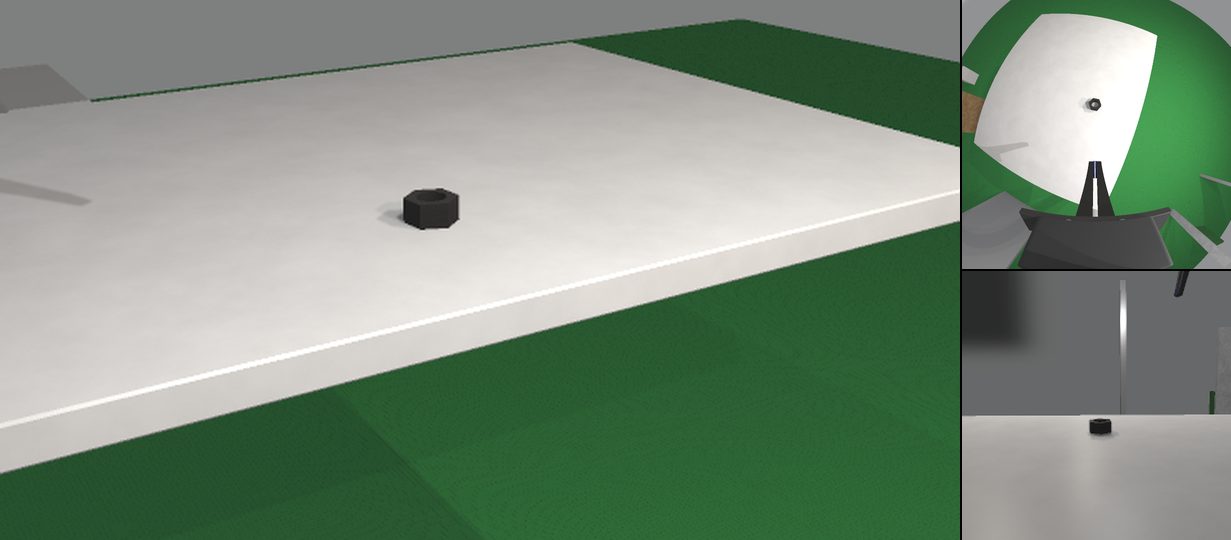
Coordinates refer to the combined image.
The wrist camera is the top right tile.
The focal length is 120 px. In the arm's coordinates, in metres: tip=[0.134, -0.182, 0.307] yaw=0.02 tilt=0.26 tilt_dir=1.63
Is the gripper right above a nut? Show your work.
Nut: at (1092, 101)
Where the gripper would land: (1095, 149)
Gap right in the picture ≈ -0.010 m
Gap up in the picture ≈ 0.167 m
Picture right, in the arm's axes = (cos(yaw), sin(yaw)) = (cos(0.02), sin(0.02)) = (1.000, 0.020)
Picture up, in the arm's axes = (-sin(yaw), cos(yaw)) = (-0.020, 1.000)
Move = gap right × picture right + gap up × picture up = -0.010 × (1.000, 0.020) + 0.167 × (-0.020, 1.000) = (-0.013, 0.167) m
Target = tip + move = (0.134, -0.182) + (-0.013, 0.167) = (0.121, -0.015) m
Length of the move = √((-0.013)² + 0.167²) = 0.168 m
Lined up (within 0.02 m)? 0.168 ≥ 0.02, so no
